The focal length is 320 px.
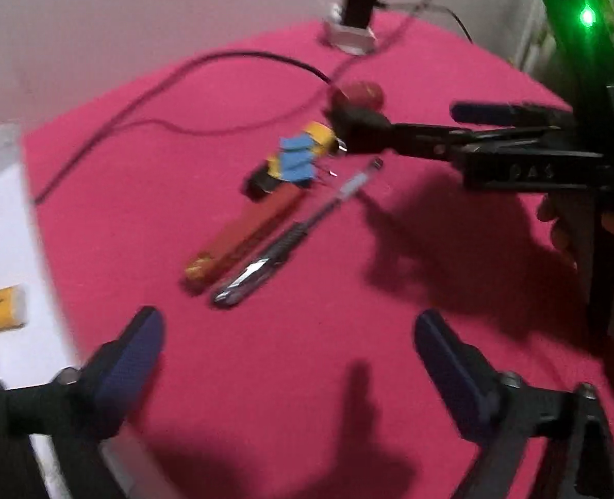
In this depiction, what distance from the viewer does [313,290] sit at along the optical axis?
0.168 metres

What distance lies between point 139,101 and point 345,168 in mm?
201

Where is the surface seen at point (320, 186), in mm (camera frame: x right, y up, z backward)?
(9, 41, -207)

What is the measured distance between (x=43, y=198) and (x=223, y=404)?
198mm

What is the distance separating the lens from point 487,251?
0.194m

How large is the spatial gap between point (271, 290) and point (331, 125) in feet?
0.470

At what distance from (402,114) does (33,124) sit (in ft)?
1.210

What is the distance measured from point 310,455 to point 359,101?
23.6 centimetres

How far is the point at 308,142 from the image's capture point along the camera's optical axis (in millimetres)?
195

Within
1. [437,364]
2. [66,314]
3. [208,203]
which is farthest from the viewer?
[208,203]

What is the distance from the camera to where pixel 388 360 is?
15.2cm

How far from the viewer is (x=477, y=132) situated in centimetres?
12.2

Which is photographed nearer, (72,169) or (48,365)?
(48,365)

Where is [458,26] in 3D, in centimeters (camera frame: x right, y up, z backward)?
(48.7, 67.7, -72.8)

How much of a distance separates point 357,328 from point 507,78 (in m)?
0.462

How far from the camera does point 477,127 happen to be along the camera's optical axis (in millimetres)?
276

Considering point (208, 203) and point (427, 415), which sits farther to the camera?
point (208, 203)

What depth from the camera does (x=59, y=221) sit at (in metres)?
0.169

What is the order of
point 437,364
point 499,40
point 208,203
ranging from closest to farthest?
point 437,364
point 208,203
point 499,40

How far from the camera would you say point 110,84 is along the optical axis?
25.4cm

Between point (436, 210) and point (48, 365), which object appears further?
point (436, 210)

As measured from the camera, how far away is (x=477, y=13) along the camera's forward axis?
76.3 cm

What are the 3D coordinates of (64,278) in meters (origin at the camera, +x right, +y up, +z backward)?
(-0.144, -0.020, -0.150)
